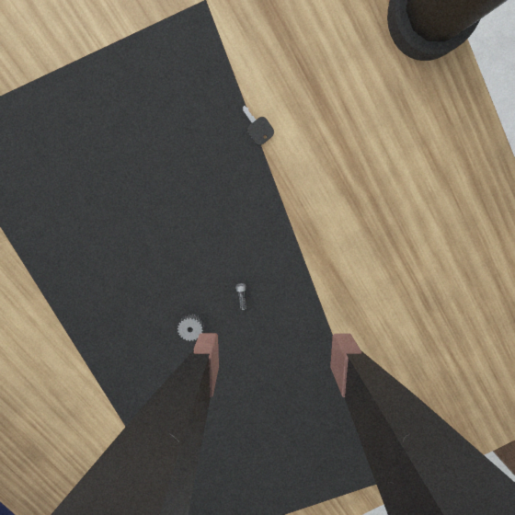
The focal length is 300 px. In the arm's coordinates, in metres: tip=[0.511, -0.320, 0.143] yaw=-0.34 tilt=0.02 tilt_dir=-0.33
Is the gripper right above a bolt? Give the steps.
Bolt: at (241, 292)
Spot straight below the gripper: (260, 253)
Gap right in the picture: about -0.023 m
Gap up in the picture: about -0.048 m
Picture right, in the arm's axes = (cos(yaw), sin(yaw)) = (cos(-0.34), sin(-0.34)) = (0.943, -0.333)
Picture up, in the arm's axes = (-sin(yaw), cos(yaw)) = (0.333, 0.943)
Move = gap right * picture right + gap up * picture up = -0.023 * (0.943, -0.333) + (-0.048) * (0.333, 0.943) = (-0.038, -0.038) m
Target = tip + move = (0.511, -0.320) + (-0.038, -0.038) = (0.473, -0.358) m
Length of the move = sqrt((-0.038)^2 + (-0.038)^2) = 0.054 m
Lined up (within 0.02 m)? 0.054 >= 0.02, so no
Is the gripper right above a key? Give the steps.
Key: at (258, 128)
Spot straight below the gripper: (260, 253)
Gap right in the picture: about -0.003 m
Gap up in the picture: about 0.143 m
Picture right, in the arm's axes = (cos(yaw), sin(yaw)) = (cos(-0.34), sin(-0.34)) = (0.943, -0.333)
Picture up, in the arm's axes = (-sin(yaw), cos(yaw)) = (0.333, 0.943)
Move = gap right * picture right + gap up * picture up = -0.003 * (0.943, -0.333) + 0.143 * (0.333, 0.943) = (0.045, 0.136) m
Target = tip + move = (0.511, -0.320) + (0.045, 0.136) = (0.556, -0.184) m
Length of the move = sqrt(0.045^2 + 0.136^2) = 0.143 m
Lined up (within 0.02 m)? 0.143 >= 0.02, so no
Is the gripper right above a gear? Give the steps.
Gear: at (190, 326)
Spot straight below the gripper: (260, 253)
Gap right in the picture: about -0.088 m
Gap up in the picture: about -0.091 m
Picture right, in the arm's axes = (cos(yaw), sin(yaw)) = (cos(-0.34), sin(-0.34)) = (0.943, -0.333)
Picture up, in the arm's axes = (-sin(yaw), cos(yaw)) = (0.333, 0.943)
Move = gap right * picture right + gap up * picture up = -0.088 * (0.943, -0.333) + (-0.091) * (0.333, 0.943) = (-0.113, -0.057) m
Target = tip + move = (0.511, -0.320) + (-0.113, -0.057) = (0.398, -0.377) m
Length of the move = sqrt((-0.113)^2 + (-0.057)^2) = 0.127 m
Lined up (within 0.02 m)? 0.127 >= 0.02, so no
